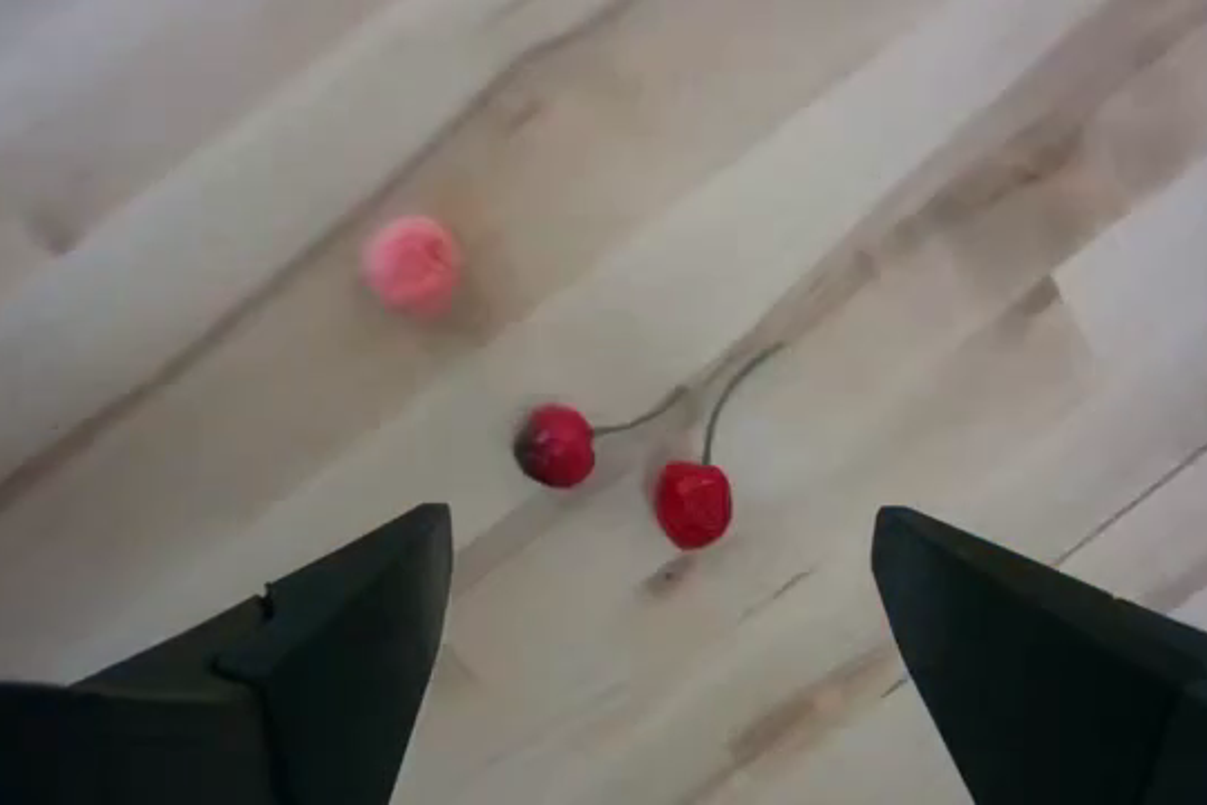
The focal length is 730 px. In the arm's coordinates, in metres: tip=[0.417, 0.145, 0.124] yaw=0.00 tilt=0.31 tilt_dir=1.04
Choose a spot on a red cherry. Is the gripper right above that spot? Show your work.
Red cherry: at (691, 490)
Spot straight below the gripper: (578, 445)
Gap right in the picture: about 0.034 m
Gap up in the picture: about -0.013 m
Picture right, in the arm's axes = (cos(yaw), sin(yaw)) = (cos(0.00), sin(0.00)) = (1.000, 0.000)
Picture up, in the arm's axes = (-sin(yaw), cos(yaw)) = (0.000, 1.000)
Move = gap right * picture right + gap up * picture up = 0.034 * (1.000, 0.000) + (-0.013) * (0.000, 1.000) = (0.034, -0.013) m
Target = tip + move = (0.417, 0.145) + (0.034, -0.013) = (0.451, 0.132) m
Distance to move = sqrt(0.034^2 + (-0.013)^2) = 0.036 m
Lined up (within 0.02 m)? 0.036 >= 0.02, so no
